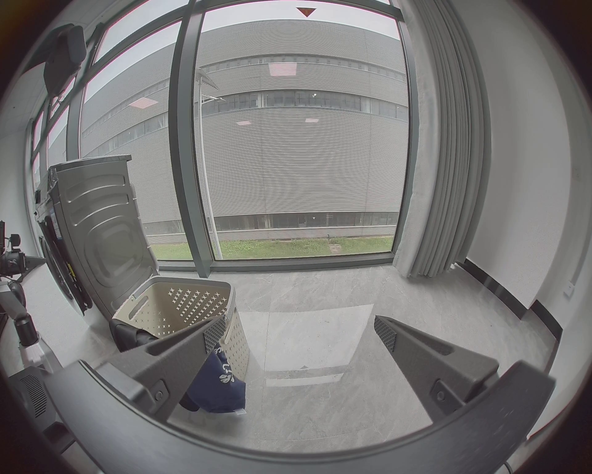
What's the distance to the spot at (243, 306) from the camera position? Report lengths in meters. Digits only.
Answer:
0.81
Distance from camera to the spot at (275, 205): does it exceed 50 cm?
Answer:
Yes.
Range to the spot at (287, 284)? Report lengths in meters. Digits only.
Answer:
0.99
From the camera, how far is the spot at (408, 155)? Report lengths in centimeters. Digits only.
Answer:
91
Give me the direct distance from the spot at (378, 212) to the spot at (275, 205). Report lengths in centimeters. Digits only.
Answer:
74
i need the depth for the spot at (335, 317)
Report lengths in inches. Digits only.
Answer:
29
